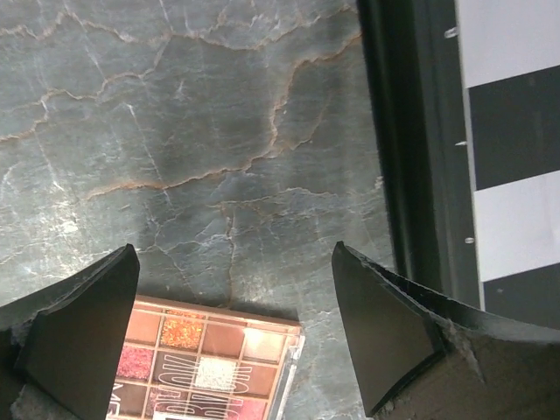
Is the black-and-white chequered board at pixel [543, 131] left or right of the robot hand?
That's right.
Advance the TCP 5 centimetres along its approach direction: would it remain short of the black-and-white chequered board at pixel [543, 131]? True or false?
false
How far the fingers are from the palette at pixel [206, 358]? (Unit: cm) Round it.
Close to 6 centimetres.
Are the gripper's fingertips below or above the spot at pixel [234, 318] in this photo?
The gripper's fingertips appear above the spot at pixel [234, 318] in the photo.
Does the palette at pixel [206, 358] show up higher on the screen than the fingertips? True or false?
False.
